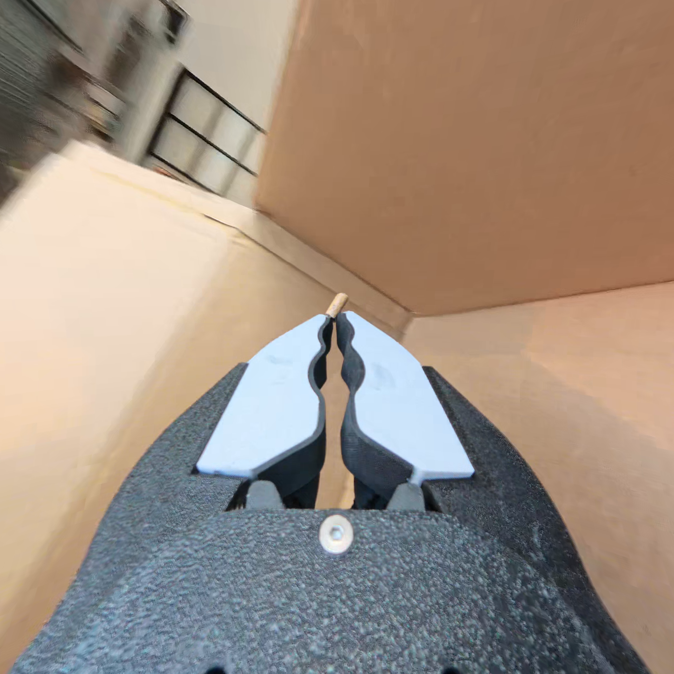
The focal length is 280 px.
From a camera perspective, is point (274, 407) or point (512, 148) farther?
point (512, 148)

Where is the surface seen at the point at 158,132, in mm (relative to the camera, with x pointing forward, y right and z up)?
(3166, -1995, 2285)

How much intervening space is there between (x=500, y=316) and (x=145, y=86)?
425.5cm

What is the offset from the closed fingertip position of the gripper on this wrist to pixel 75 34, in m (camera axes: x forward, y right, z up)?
(1.786, -1.783, 2.052)

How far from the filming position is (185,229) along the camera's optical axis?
0.841ft

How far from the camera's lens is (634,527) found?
4.57 inches

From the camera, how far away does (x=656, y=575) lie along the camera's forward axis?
106 mm

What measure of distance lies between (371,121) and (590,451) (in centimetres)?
19.8

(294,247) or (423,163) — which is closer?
(423,163)

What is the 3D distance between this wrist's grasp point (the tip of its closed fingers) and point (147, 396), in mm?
180

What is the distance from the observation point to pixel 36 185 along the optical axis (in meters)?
0.26

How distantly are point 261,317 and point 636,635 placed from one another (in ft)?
0.90

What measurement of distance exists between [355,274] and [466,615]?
0.28 m

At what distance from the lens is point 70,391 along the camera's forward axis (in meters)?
0.22

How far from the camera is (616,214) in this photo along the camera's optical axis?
127 mm

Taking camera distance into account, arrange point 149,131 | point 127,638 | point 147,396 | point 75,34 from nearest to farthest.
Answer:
point 127,638, point 147,396, point 75,34, point 149,131

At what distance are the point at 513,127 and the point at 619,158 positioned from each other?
0.135ft

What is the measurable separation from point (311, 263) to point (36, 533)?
11.28 inches

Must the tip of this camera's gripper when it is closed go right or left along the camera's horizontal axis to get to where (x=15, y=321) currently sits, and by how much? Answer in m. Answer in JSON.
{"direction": "left", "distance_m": 0.262}

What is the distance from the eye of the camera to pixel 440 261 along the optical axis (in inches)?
8.52

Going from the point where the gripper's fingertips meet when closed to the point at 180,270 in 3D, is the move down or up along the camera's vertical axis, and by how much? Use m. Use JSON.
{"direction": "up", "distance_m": 0.050}

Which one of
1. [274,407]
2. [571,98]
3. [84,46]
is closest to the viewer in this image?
[274,407]

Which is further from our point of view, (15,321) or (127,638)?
(15,321)

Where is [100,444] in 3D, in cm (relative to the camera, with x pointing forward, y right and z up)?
(21.2, -17.7, -8.1)

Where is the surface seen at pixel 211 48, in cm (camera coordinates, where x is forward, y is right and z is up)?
(306.1, -135.9, 311.8)

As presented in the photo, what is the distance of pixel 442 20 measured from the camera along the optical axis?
4.02 inches

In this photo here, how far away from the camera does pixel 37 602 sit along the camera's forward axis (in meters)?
0.18
